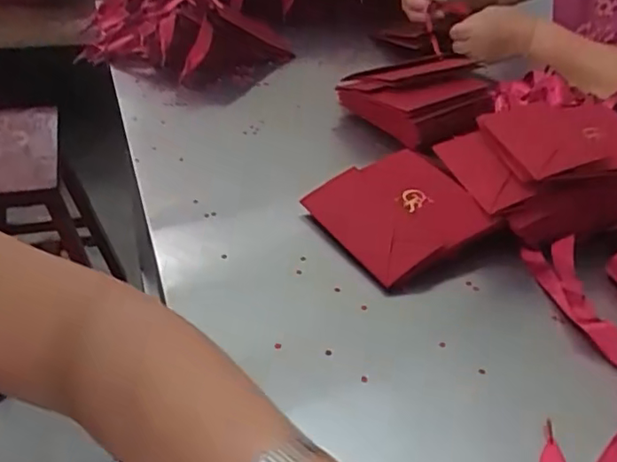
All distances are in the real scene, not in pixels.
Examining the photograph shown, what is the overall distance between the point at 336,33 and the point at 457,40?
208 mm

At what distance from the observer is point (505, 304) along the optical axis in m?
0.519

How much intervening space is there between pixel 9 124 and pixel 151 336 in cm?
108.3

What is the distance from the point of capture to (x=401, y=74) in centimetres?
76.6

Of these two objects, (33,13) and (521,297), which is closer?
(521,297)

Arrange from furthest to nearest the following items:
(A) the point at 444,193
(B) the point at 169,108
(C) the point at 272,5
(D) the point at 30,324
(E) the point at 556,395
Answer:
(C) the point at 272,5, (B) the point at 169,108, (A) the point at 444,193, (E) the point at 556,395, (D) the point at 30,324

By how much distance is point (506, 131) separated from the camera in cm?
61.7

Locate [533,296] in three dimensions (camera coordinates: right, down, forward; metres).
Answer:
(0.198, 0.058, 0.525)

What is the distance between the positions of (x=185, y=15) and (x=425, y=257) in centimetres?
52.3

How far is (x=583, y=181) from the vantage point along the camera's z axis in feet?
1.806

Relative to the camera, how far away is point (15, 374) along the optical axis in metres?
0.287

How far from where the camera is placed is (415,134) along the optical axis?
0.696 m

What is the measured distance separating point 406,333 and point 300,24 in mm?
701

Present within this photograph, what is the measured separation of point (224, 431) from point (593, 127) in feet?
1.648

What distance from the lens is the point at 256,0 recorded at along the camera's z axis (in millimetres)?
1036

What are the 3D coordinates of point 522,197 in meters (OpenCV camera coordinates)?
(0.202, -0.031, 0.564)

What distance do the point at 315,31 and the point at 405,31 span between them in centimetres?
15.3

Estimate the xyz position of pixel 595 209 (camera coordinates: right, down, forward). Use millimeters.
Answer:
(271, -20, 563)

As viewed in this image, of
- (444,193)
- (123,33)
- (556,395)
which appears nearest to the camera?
(556,395)

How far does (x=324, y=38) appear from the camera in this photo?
3.295ft

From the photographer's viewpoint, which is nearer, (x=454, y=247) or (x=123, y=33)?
(x=454, y=247)

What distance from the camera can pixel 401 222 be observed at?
56.2cm
